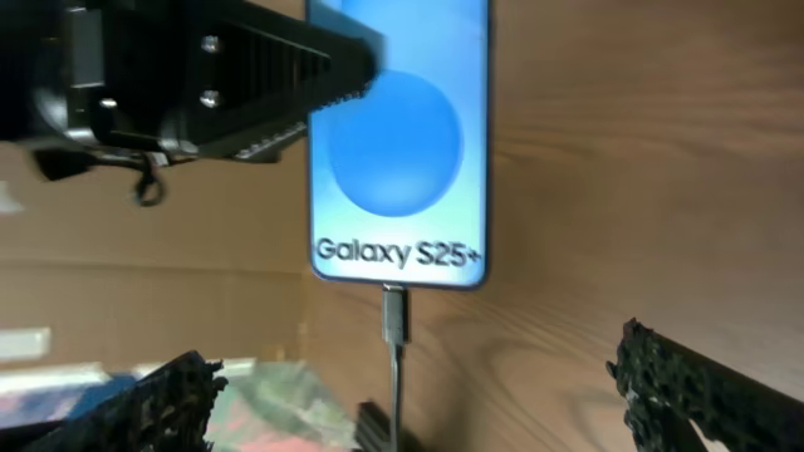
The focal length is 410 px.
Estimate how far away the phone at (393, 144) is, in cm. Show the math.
Actual size: about 7.2 cm
Edges: (309, 144), (488, 144)
Size in the image = 488 - 309 = 179 px
Depth = focal length * actual size / size in the image = 410 * 7.2 / 179 = 16.5 cm
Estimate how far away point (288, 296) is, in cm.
96.7
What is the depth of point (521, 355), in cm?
40.8
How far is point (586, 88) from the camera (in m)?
0.376
